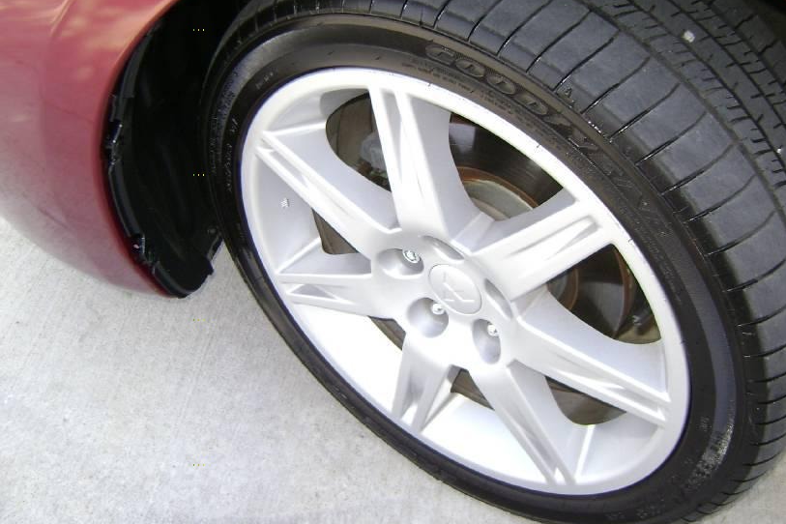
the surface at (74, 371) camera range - 149.7 centimetres.
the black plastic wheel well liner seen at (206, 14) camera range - 127.8 centimetres.
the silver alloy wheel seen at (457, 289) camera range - 119.6 centimetres.
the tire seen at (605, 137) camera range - 101.3 centimetres.
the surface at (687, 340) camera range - 108.1 centimetres.
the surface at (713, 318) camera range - 106.1 centimetres.
